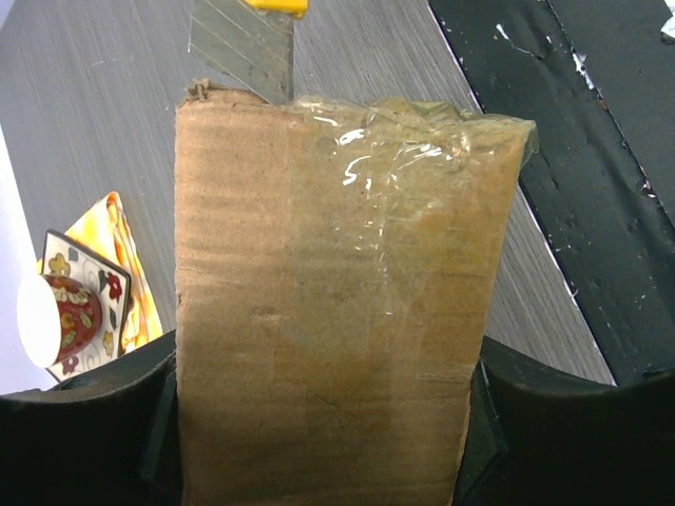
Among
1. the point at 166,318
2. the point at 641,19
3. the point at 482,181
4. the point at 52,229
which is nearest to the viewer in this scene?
the point at 482,181

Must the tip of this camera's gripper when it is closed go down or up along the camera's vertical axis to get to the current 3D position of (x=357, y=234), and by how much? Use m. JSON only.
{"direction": "up", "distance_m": 0.022}

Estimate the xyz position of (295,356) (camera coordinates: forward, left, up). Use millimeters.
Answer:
(78, 8, -19)

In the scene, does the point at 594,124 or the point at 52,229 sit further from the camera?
the point at 52,229

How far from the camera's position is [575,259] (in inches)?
10.16

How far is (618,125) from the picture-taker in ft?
0.783

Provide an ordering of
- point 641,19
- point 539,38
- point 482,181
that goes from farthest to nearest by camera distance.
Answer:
point 539,38 → point 641,19 → point 482,181

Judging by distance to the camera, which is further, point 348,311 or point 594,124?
point 594,124

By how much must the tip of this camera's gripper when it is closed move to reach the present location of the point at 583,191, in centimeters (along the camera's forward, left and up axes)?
(10.4, -15.4, 5.8)

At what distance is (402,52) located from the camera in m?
0.309

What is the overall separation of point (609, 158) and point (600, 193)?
21 millimetres

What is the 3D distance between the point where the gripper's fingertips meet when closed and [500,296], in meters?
0.178

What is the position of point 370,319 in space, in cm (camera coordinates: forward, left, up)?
(7.7, -0.6, -1.2)

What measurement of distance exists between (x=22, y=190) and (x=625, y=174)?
83.9 cm

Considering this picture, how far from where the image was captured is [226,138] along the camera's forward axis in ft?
0.231

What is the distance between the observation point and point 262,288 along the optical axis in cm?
7.6

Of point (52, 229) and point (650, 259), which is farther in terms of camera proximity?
point (52, 229)

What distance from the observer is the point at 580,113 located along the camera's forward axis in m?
0.250

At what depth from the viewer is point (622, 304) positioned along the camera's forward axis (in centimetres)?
24.6

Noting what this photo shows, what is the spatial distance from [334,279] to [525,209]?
234 mm

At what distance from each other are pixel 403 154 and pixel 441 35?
267 mm

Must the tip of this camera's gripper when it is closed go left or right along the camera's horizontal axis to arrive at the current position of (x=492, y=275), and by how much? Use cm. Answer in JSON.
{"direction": "right", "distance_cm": 3.2}

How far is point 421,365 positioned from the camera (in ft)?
0.261

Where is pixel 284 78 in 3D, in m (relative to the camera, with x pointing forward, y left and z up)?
(0.074, 0.010, 0.032)

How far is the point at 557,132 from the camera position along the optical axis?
0.847 ft

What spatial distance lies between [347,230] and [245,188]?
0.019 m

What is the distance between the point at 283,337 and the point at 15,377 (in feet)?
2.461
